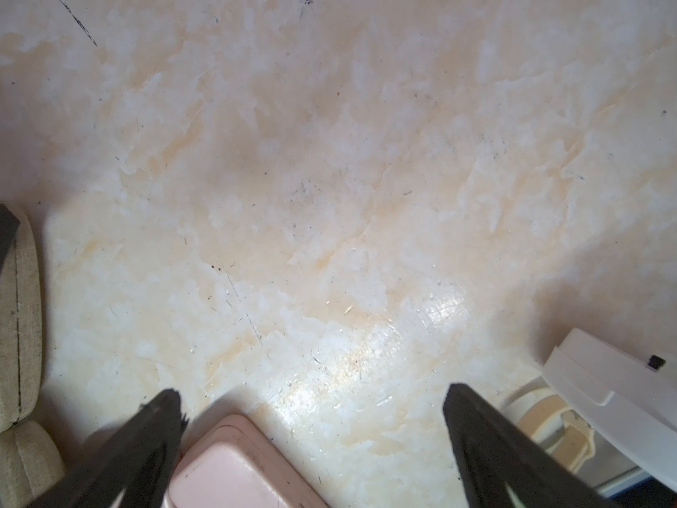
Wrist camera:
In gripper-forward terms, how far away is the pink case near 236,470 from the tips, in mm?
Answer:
53
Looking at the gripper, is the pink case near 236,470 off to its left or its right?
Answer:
left
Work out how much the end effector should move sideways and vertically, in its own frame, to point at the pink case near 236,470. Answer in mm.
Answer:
left 54, then down 133
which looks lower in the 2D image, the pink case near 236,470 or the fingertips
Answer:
the pink case near 236,470
